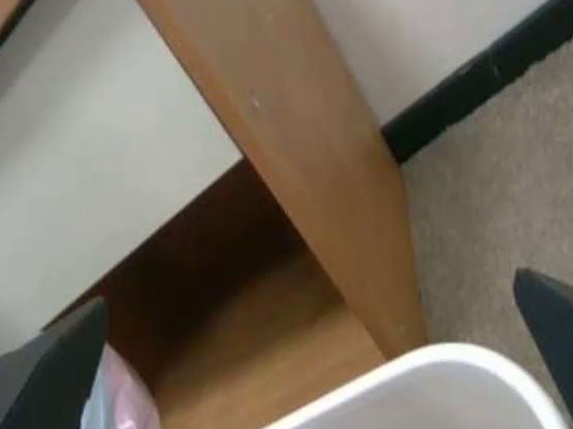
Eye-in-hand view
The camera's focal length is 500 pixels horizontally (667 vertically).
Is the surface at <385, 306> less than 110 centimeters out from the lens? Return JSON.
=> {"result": true}
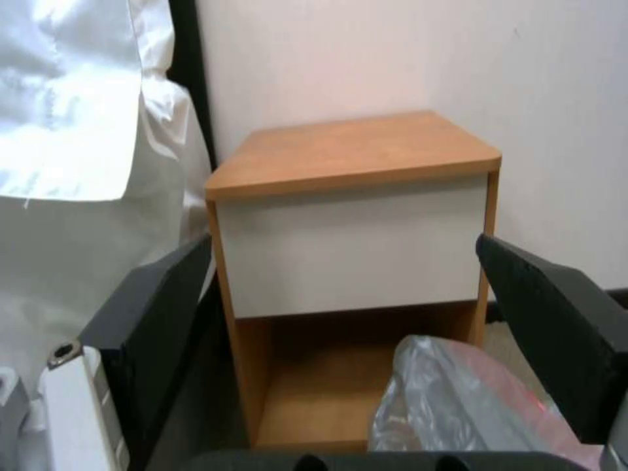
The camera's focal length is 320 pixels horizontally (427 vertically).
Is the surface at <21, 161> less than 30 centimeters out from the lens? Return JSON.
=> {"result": true}
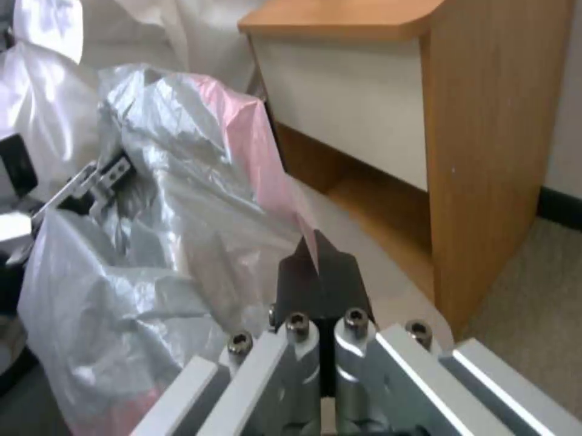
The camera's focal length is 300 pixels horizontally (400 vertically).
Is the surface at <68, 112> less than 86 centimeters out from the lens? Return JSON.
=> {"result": true}
